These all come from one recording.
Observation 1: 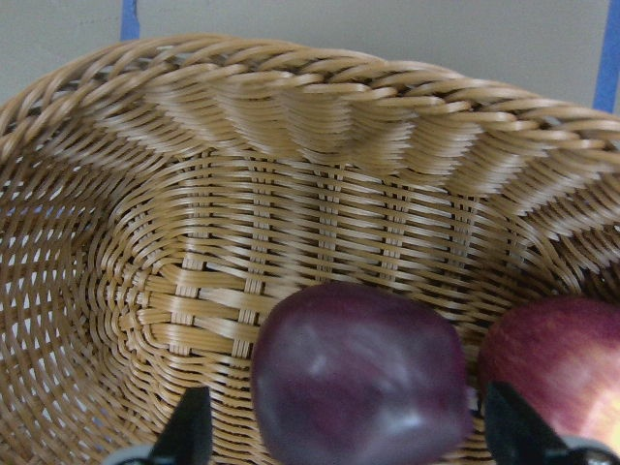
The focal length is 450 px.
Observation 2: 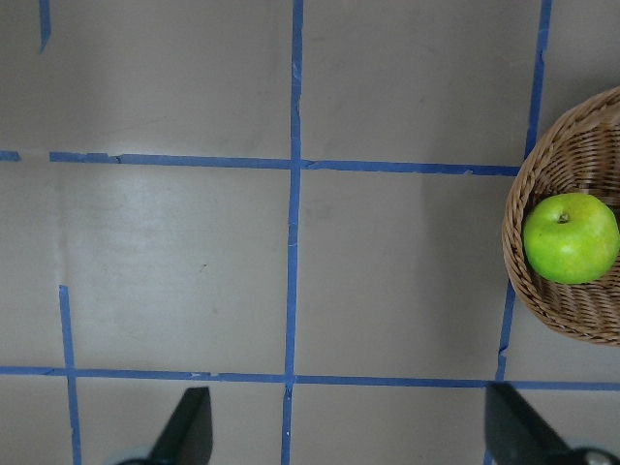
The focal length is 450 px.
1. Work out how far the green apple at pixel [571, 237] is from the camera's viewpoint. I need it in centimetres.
The green apple at pixel [571, 237] sits about 39.8 centimeters away.
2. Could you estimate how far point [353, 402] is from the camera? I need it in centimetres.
51.3 centimeters, roughly.
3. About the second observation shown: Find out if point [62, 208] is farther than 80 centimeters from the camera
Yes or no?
No
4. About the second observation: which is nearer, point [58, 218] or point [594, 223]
Looks like point [594, 223].
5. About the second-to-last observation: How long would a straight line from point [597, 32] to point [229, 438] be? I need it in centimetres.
Straight line: 27.4 centimeters.
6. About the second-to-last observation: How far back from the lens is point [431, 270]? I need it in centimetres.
Its depth is about 22.2 centimeters.
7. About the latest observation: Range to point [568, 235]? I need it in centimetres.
It's 39.9 centimeters away.
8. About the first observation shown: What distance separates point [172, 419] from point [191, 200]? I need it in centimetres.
Roughly 12.4 centimeters.
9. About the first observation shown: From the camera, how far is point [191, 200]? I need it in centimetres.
Depth: 22.5 centimeters.
